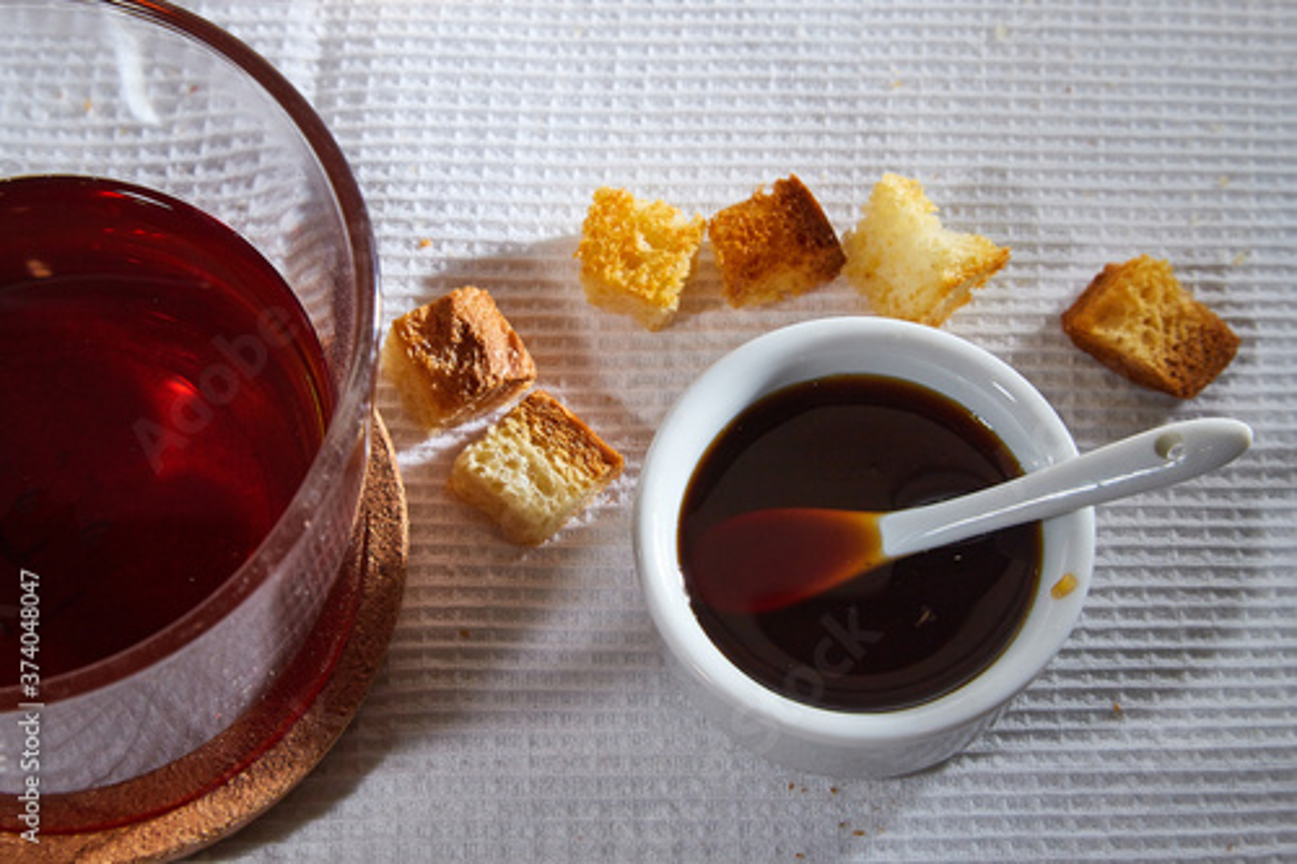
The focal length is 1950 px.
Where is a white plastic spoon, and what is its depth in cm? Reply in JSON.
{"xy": [878, 538], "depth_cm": 31.7}
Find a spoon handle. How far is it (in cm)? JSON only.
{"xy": [1072, 483], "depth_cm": 30.1}
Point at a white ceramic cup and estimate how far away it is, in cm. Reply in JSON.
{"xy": [795, 717], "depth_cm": 29.8}
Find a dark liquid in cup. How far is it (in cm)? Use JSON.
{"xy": [896, 600], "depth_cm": 31.6}
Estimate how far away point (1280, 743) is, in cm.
33.9
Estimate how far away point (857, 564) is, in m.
0.316
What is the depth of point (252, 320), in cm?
30.5
